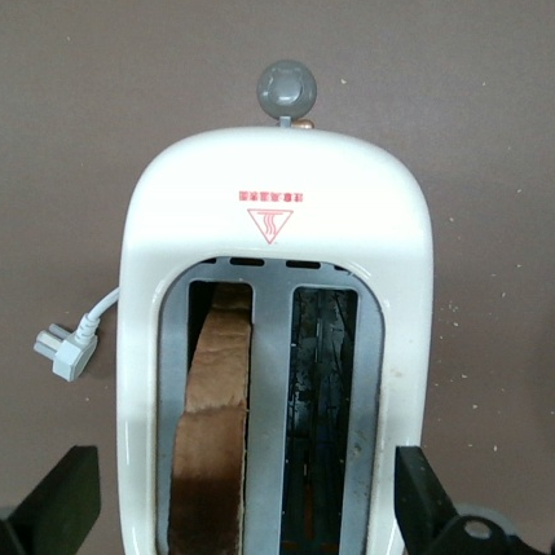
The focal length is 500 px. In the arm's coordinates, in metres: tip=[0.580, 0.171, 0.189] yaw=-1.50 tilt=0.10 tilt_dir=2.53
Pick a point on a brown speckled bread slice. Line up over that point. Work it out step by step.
Brown speckled bread slice: pixel (211, 443)
Spot straight below the gripper: (248, 456)
Gap right in the picture ≈ -0.007 m
Gap up in the picture ≈ 0.018 m
Picture right, in the arm's axes = (cos(yaw), sin(yaw)) = (cos(-1.50), sin(-1.50)) = (0.071, -0.997)
Picture up, in the arm's axes = (-sin(yaw), cos(yaw)) = (0.997, 0.071)
Move = gap right · picture right + gap up · picture up = -0.007 · (0.071, -0.997) + 0.018 · (0.997, 0.071) = (0.017, 0.008) m
Target = tip + move = (0.580, 0.171) + (0.017, 0.008) = (0.597, 0.179) m
Distance to move = √(0.017² + 0.008²) = 0.019 m
Already lined up (within 0.02 m)? 0.019 < 0.02, so yes
